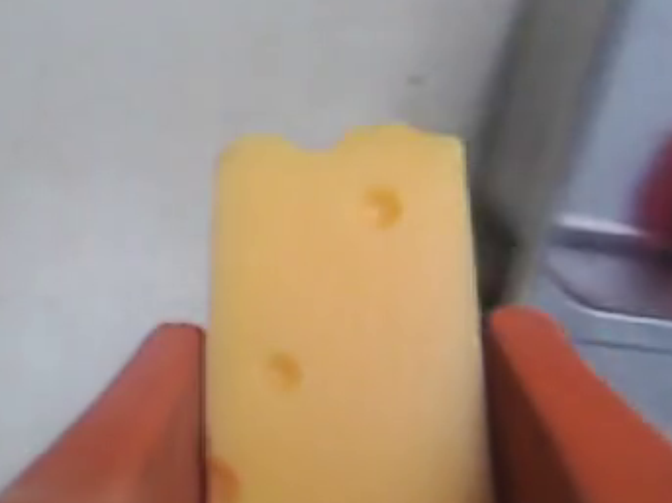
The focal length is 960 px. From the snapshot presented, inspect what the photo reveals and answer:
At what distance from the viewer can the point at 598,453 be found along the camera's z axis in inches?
3.39

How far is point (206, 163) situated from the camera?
225 mm

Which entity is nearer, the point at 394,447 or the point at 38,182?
the point at 394,447

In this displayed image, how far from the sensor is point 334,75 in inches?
8.94

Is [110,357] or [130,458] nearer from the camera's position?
[130,458]

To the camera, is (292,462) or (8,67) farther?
(8,67)

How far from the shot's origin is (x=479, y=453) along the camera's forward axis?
103 mm

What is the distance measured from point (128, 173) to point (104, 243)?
17 millimetres

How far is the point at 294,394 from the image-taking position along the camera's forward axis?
4.06 inches

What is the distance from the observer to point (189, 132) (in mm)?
222

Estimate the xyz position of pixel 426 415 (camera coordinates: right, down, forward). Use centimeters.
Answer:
(0.9, 1.7, 10.3)

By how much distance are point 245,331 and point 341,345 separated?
1.0 centimetres

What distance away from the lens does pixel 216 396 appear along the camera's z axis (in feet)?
0.343

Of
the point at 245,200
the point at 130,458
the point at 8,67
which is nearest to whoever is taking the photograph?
the point at 130,458

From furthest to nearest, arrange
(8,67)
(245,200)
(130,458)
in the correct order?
(8,67), (245,200), (130,458)

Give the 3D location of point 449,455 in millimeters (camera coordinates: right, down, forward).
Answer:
(12, 20, 102)

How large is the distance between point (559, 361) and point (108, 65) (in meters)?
0.143

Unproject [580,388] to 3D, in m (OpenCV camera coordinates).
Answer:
(0.024, 0.013, 0.097)

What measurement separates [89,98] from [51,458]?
0.457 ft

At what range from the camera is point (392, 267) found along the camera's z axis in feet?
0.353

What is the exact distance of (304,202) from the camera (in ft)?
0.360

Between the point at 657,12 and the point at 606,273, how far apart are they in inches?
2.81
